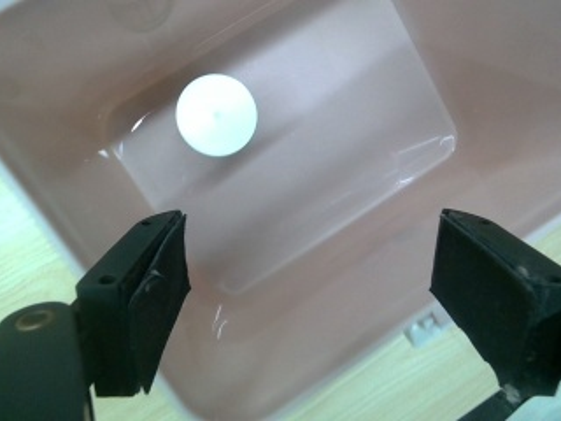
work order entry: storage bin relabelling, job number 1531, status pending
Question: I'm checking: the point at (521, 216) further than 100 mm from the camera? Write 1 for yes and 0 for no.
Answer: 1

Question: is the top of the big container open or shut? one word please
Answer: open

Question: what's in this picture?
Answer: a round white object sits inside a pinkish-brown plastic bin on a light wood-look surface, with two black gripper fingers reaching in from the sides.

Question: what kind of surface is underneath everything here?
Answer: a light wood-look surface

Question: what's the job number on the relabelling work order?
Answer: the job number is 1531.

